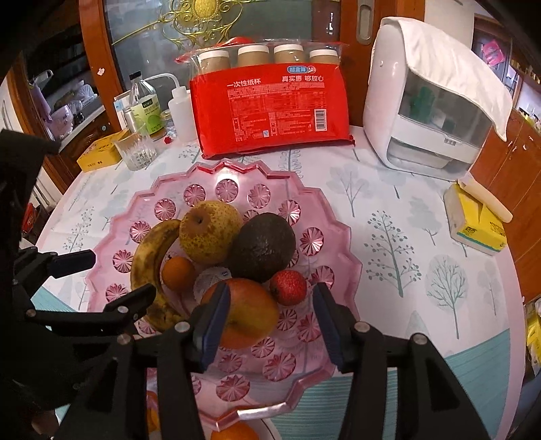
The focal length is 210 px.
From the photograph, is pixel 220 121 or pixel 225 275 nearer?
pixel 225 275

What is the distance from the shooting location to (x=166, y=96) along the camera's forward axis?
0.395 m

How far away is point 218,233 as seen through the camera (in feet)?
0.637

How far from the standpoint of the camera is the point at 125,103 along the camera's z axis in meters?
0.398

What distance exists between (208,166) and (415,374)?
0.273 meters

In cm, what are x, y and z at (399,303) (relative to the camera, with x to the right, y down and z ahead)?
(15.4, 8.5, 20.3)

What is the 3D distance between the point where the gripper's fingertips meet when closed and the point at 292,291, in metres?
0.045

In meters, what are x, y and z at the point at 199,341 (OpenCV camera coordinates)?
(-0.028, 0.043, 0.070)

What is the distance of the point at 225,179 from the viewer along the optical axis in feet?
0.817

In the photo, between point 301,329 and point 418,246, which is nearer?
point 301,329

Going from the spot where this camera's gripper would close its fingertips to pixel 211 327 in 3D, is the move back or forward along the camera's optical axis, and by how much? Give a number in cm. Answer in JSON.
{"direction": "back", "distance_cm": 5.0}

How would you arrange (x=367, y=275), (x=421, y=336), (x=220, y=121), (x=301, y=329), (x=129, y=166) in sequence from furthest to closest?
(x=129, y=166), (x=220, y=121), (x=367, y=275), (x=301, y=329), (x=421, y=336)

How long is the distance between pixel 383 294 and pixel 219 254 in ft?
0.633

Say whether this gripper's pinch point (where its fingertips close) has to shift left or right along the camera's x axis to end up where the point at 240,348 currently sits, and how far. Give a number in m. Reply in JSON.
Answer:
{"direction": "left", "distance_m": 0.027}

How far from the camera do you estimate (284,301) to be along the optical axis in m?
0.171

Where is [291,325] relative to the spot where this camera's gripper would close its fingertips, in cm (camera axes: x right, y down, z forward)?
(1.7, 4.6, 4.3)

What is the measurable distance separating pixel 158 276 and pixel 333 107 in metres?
0.378

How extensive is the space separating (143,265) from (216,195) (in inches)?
4.93

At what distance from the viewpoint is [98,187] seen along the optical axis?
35.6 cm

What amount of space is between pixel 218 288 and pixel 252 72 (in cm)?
32.4

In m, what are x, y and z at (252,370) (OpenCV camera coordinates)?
(-0.016, 0.116, 0.147)

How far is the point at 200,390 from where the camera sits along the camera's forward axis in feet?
0.407

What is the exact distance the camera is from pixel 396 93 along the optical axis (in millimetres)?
220

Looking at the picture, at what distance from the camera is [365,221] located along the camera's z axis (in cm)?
27.1

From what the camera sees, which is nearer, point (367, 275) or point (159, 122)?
point (367, 275)

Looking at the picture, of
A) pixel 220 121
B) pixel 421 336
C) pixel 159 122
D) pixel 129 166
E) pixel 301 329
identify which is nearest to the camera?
pixel 421 336

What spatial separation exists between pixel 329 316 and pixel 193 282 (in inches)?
6.77
